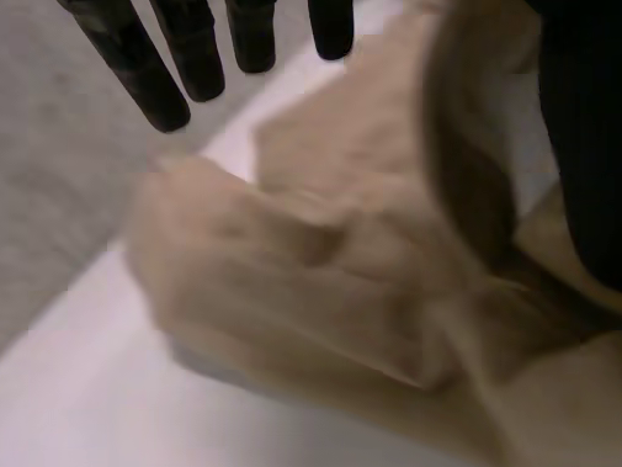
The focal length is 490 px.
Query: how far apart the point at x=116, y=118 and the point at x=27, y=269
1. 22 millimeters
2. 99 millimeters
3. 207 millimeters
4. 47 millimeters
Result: 3. 207 millimeters
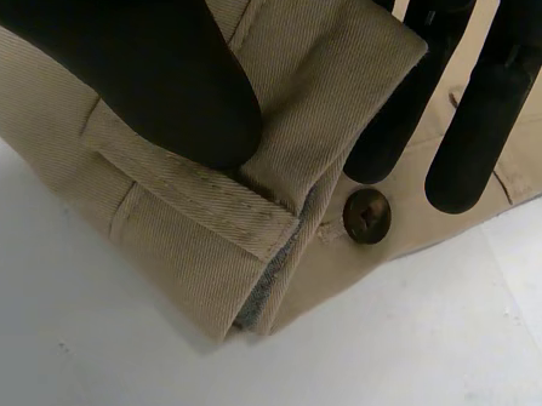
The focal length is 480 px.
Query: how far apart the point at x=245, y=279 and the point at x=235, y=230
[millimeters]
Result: 13 millimeters.
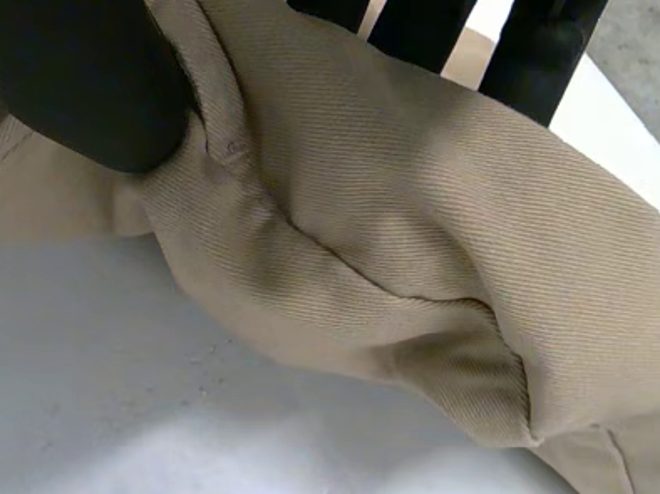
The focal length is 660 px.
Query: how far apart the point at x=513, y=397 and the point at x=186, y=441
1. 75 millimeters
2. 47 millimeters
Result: 1. 75 millimeters
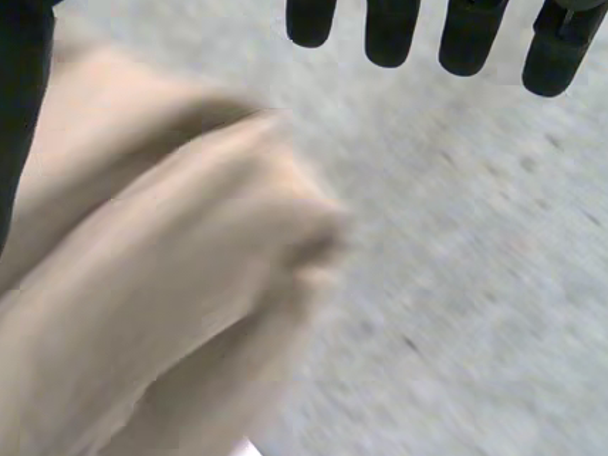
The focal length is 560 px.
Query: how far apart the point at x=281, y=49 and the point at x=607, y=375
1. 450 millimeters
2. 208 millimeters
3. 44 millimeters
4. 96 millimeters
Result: 1. 450 millimeters
